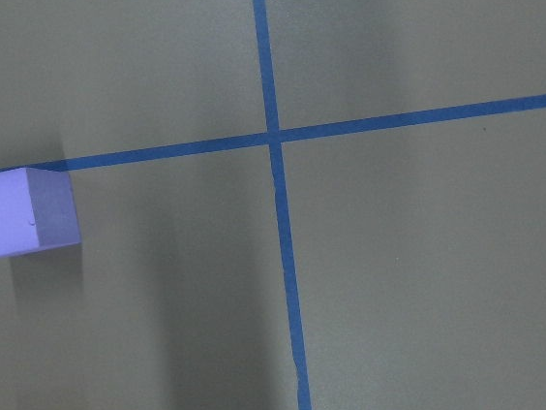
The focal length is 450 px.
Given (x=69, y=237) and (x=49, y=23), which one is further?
(x=49, y=23)

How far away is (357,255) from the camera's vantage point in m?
0.367

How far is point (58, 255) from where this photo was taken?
0.388 m

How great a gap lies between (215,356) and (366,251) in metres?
0.153

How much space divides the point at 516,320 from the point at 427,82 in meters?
0.201

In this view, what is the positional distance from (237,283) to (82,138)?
0.187 metres

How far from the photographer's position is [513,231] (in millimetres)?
357

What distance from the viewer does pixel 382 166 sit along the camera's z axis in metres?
0.366

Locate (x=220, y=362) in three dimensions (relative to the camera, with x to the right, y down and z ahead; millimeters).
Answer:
(-44, 132, 374)

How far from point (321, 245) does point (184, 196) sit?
4.86 inches

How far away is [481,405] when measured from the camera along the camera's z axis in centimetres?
35.6

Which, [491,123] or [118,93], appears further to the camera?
[118,93]

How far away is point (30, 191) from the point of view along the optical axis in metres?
0.329

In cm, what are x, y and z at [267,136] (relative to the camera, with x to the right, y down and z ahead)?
(-0.5, -5.8, 37.5)

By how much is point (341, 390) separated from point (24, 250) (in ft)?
0.883

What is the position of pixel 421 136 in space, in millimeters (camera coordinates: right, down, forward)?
(120, -56, 364)

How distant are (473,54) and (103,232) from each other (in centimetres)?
34.2

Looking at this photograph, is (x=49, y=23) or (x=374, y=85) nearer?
(x=374, y=85)

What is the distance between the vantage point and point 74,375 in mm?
385

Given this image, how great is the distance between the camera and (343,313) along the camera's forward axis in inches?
14.43

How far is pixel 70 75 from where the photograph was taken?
39.2cm
